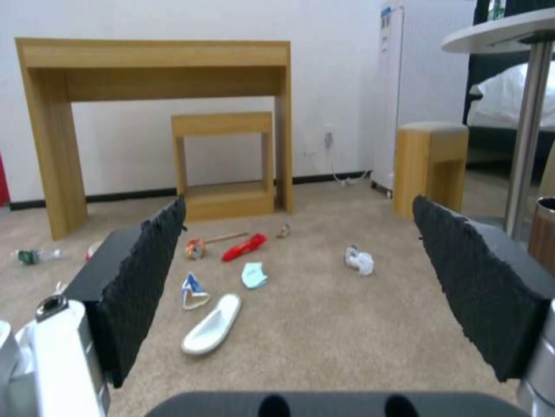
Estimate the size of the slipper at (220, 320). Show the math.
True span: about 22.7 cm
Opposite edges: (190, 354), (240, 300)
Span in pixels = sqrt((240 - 190)^2 + (354 - 300)^2) = 74 px
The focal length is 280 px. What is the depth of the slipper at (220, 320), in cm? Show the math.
Depth = focal length * true span / span in pixels = 280 * 22.7 / 74 = 85.9 cm
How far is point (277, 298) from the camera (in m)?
1.01
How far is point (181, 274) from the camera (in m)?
1.16
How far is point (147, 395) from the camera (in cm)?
68.0
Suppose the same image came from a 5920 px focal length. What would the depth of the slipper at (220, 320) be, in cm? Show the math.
Depth = focal length * true span / span in pixels = 5920 * 22.7 / 74 = 1816.0 cm
